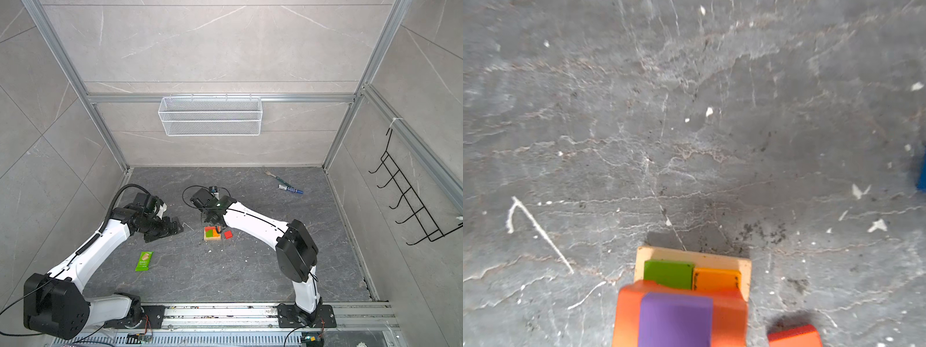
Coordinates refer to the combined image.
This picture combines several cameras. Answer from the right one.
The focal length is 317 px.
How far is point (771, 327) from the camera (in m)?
0.210
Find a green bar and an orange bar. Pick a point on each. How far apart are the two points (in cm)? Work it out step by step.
Green bar: pixel (667, 272), depth: about 18.9 cm
Orange bar: pixel (716, 280), depth: about 18.6 cm
Difference across the image: about 2.9 cm
Depth difference = 18.9 - 18.6 = 0.3 cm
Total distance = sqrt(difference across the image^2 + depth difference^2) = sqrt(2.9^2 + 0.3^2) = 2.9 cm
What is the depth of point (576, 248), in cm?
22.7
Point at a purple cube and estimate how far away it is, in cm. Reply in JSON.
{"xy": [674, 343], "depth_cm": 12.7}
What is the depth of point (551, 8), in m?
0.239
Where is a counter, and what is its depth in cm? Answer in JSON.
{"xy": [507, 126], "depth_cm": 23.8}
